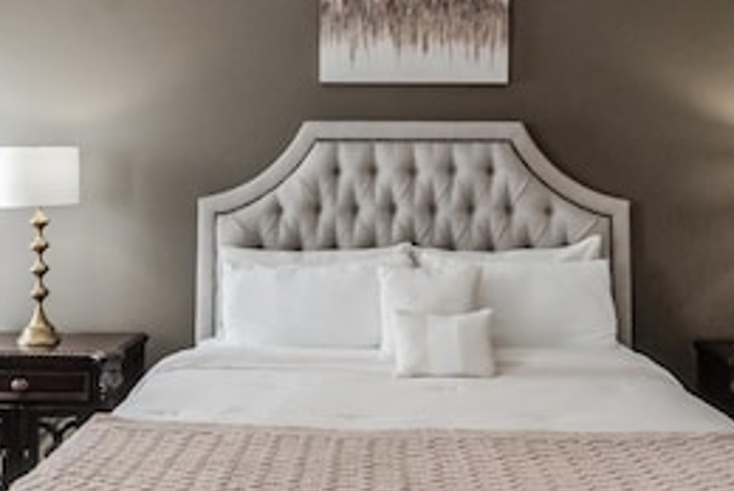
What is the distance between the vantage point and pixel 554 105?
3875 millimetres

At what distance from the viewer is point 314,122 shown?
383cm

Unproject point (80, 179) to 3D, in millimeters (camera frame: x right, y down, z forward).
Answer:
(-1284, -306, 3876)

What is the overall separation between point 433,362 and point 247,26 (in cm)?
181

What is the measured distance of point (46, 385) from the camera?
11.2 feet

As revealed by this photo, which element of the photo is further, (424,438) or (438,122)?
(438,122)

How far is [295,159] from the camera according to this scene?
12.6ft

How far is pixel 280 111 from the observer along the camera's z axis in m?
3.91

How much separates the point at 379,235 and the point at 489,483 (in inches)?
76.9

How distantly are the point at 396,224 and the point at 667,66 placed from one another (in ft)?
4.63

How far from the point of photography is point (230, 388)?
2833 millimetres

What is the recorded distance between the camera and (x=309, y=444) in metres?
2.21

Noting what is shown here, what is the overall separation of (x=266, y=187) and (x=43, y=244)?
0.96 meters

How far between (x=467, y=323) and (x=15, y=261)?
7.11ft

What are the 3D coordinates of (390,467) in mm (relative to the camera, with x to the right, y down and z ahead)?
(55, 506, 2058)

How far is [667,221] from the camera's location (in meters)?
3.88

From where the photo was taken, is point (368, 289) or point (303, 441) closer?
point (303, 441)

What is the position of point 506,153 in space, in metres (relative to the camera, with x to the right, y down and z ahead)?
(0.61, -0.41, 3.79)

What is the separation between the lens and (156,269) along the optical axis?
396cm

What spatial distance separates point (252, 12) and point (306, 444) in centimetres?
230

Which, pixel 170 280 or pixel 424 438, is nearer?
pixel 424 438
